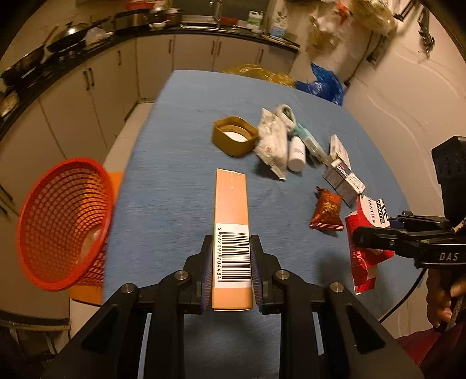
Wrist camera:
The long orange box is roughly 0.02 m across.
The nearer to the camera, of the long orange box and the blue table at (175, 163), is the long orange box.
